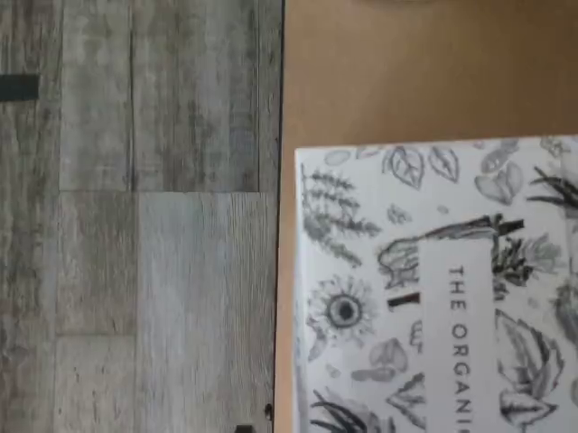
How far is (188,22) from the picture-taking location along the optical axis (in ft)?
1.23

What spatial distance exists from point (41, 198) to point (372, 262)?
1.048 feet

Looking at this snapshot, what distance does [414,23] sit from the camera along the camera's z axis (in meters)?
0.30

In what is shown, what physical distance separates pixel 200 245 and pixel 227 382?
0.09m

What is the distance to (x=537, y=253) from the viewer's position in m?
0.11

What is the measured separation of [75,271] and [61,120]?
103 mm

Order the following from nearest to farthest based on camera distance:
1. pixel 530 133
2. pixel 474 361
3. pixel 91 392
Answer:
1. pixel 474 361
2. pixel 530 133
3. pixel 91 392

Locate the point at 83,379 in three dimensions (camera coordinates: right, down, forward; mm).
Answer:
(-142, 102, 365)

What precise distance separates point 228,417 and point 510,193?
30.1 centimetres

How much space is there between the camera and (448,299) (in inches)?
4.34

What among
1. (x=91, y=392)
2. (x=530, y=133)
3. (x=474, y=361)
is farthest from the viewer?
(x=91, y=392)

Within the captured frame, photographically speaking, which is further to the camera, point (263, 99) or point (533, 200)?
point (263, 99)

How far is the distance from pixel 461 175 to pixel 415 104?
0.20 metres

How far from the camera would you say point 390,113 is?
0.30 m

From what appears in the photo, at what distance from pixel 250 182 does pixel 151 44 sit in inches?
4.58

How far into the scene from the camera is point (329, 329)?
113 mm

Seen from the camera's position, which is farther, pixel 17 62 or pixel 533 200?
pixel 17 62

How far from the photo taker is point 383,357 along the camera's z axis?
0.11 metres

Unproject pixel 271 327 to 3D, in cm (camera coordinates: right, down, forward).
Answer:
(-1.7, 6.9, 36.9)

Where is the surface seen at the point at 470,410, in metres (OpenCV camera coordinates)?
(0.034, 0.036, 0.108)

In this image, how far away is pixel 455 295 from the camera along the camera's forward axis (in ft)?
0.36

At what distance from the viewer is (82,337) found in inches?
14.41

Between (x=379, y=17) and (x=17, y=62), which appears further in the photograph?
(x=17, y=62)
